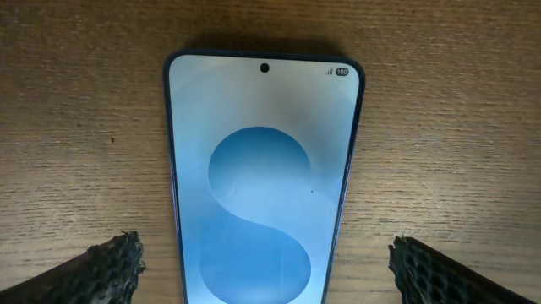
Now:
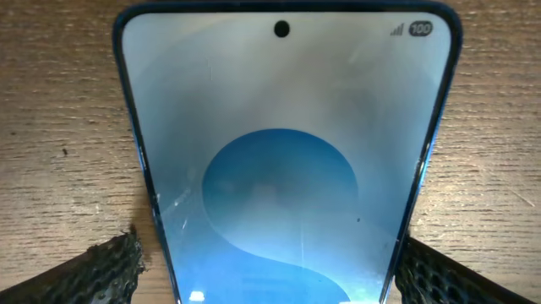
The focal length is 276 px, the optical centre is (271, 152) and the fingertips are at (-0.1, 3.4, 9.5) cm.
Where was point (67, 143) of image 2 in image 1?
[115, 134]
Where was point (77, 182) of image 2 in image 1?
[116, 163]
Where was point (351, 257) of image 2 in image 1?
[308, 221]
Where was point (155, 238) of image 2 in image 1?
[168, 208]
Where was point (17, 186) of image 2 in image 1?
[71, 164]
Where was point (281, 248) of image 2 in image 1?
[260, 213]
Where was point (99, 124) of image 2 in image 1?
[140, 121]
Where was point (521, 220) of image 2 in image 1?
[422, 199]
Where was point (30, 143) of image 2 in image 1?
[89, 132]
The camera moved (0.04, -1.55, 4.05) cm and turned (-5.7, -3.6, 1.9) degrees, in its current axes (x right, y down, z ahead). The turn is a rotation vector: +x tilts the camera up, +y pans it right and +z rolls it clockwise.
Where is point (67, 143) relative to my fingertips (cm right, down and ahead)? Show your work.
Match in image 1: (115, 134)
Lens distortion: small
Corrected for the turn = (115, 134) rotated by (5.7, 3.6, -1.9) degrees = (135, 112)
Shift in x = 135 - 67 = 68 px
Pixels from centre = 135 - 271 = -136 px
Depth = (focal length * move right - pixels from centre * move ahead) / shift = (276 * 0.04 - (-136) * 4.05) / 68 = (11.04 - (-550.8)) / 68 = 561.84 / 68 = 8.3 cm
Right of the camera = (x - centre x) * depth / focal length = (67 - 271) * 8.3 / 276 = -6.1 cm
Down from the camera = (y - centre y) * depth / focal length = (143 - 152) * 8.3 / 276 = -0.3 cm
Offset = (right, down, depth) - fingertips = (-6.1, -0.3, 8.3) - (-0.1, 3.4, 9.5) = (-6.0, -3.7, -1.2) cm
Is that point where the fingertips would close? no
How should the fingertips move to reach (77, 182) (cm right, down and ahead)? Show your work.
Match in image 1: (116, 163)
Lens distortion: small
Corrected for the turn = (116, 163) rotated by (5.7, 3.6, -1.9) degrees = (138, 140)
Shift in x = 138 - 77 = 61 px
Pixels from centre = 138 - 271 = -133 px
Depth = (focal length * move right - pixels from centre * move ahead) / shift = (276 * 0.04 - (-133) * 4.05) / 61 = (11.04 - (-538.65)) / 61 = 549.69 / 61 = 9.0 cm
Right of the camera = (x - centre x) * depth / focal length = (77 - 271) * 9.0 / 276 = -6.3 cm
Down from the camera = (y - centre y) * depth / focal length = (182 - 152) * 9.0 / 276 = 1.0 cm
Offset = (right, down, depth) - fingertips = (-6.3, 1.0, 9.0) - (-0.1, 3.4, 9.5) = (-6.2, -2.4, -0.5) cm
Is that point where the fingertips would close? no
